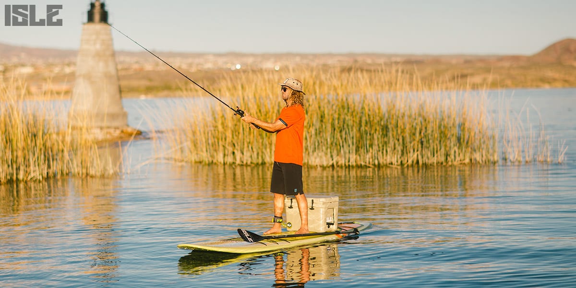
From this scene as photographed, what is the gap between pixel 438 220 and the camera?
12758 mm

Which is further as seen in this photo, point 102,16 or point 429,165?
point 102,16

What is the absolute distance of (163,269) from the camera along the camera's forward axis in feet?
31.4

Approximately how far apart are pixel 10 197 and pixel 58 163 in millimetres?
2603

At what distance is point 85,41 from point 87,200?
51.4 feet

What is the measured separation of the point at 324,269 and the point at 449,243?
7.42 feet

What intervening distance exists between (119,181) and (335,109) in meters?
5.87

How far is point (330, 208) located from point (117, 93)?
21.4m

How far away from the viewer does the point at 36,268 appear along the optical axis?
9805 millimetres

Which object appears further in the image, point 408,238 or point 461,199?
point 461,199

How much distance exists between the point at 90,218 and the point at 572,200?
8.99m

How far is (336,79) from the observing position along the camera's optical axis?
20.5 metres

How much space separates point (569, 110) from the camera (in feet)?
151

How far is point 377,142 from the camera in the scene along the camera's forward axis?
66.6ft

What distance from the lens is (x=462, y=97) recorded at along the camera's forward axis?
808 inches

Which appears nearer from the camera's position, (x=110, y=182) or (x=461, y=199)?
(x=461, y=199)

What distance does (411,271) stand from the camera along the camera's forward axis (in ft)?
30.1

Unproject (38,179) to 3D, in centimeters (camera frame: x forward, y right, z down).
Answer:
(1888, -611, 88)

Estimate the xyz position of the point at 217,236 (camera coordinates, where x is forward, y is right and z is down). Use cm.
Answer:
(1166, -106, 141)

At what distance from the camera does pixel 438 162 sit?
20531 mm

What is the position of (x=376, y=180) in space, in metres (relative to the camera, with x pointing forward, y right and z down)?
(18.17, 2.08, 0.87)

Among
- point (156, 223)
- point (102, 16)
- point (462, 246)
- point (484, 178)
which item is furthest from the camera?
point (102, 16)

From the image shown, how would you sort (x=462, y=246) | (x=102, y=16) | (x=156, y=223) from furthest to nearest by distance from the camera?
(x=102, y=16) > (x=156, y=223) > (x=462, y=246)
